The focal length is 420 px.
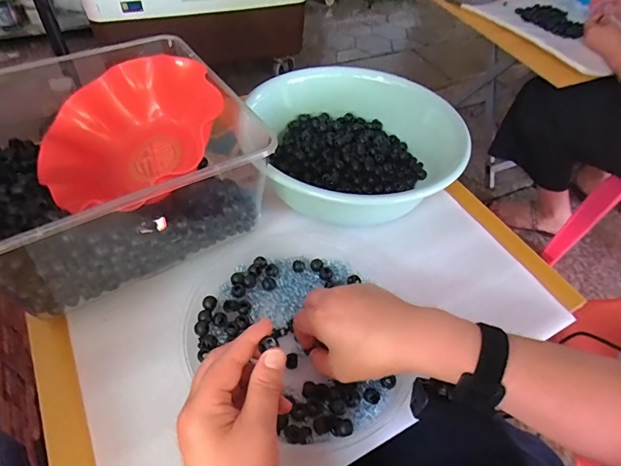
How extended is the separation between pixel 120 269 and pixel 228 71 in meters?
1.406

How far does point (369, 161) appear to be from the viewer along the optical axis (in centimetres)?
60.2

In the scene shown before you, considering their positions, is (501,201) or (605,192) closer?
(605,192)

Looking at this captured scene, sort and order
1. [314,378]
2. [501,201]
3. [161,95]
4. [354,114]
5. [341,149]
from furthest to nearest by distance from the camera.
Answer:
[501,201]
[354,114]
[341,149]
[161,95]
[314,378]

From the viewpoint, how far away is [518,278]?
52.7 cm

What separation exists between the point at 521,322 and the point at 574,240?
0.932 m

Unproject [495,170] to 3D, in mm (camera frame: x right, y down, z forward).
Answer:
(626, -212, 1410)

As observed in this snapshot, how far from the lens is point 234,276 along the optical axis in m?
0.474

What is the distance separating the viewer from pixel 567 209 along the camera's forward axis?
4.310ft

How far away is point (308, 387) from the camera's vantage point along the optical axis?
1.330ft

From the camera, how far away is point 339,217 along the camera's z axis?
1.726 ft

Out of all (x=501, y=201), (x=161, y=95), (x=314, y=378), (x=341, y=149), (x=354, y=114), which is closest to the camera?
(x=314, y=378)

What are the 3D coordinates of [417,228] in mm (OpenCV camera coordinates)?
(151, -6, 591)

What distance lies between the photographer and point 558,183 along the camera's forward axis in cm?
123.9

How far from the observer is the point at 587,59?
1040 millimetres

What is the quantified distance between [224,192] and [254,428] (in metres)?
0.326

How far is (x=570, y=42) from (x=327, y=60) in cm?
133.0

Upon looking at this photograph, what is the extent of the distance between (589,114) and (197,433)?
1070mm

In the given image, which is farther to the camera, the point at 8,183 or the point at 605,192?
the point at 605,192

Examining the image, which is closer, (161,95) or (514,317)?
(514,317)

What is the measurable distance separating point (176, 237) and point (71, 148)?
219mm

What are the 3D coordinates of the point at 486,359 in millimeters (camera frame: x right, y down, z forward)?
(141, 101, 332)

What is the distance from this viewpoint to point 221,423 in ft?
0.886
